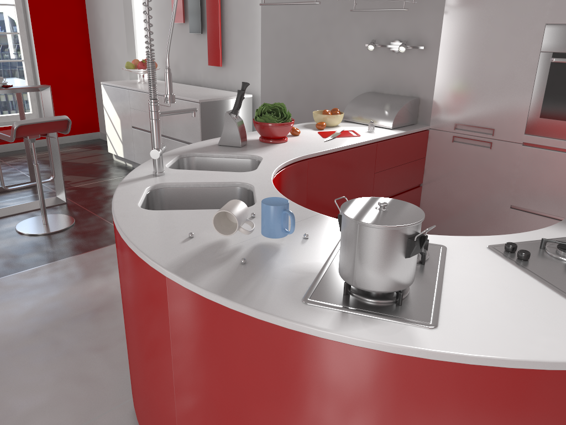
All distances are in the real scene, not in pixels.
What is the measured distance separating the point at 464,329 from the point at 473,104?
7.60ft

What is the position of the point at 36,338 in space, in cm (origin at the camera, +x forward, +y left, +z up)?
(244, 122, -63)

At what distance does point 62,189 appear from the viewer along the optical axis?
4.24m

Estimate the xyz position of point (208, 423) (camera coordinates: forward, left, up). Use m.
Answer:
(1.31, 0.20, -0.56)

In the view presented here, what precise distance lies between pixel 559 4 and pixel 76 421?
3.03 m

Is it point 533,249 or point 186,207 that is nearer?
point 533,249

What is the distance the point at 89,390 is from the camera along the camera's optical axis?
2.10m

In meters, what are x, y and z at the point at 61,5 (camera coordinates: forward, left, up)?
(5.97, 2.70, 2.52)

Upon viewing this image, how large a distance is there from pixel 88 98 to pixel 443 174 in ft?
16.5

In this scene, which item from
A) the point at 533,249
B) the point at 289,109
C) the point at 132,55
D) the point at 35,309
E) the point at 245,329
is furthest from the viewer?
the point at 132,55

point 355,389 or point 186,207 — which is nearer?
point 355,389

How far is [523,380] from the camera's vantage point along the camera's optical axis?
3.13 feet

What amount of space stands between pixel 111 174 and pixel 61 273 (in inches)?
88.1

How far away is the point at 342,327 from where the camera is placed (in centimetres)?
103

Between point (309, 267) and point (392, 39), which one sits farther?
point (392, 39)

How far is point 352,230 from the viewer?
42.3 inches

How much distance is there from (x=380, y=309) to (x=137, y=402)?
1.07m

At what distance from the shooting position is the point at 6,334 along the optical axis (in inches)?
97.0

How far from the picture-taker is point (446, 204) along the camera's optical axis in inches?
130

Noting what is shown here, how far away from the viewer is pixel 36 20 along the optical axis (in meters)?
5.83

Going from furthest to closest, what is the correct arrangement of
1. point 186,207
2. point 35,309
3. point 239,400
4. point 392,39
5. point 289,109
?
point 289,109
point 392,39
point 35,309
point 186,207
point 239,400

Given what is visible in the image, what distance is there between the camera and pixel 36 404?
201 cm

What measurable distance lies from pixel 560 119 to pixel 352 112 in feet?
4.03
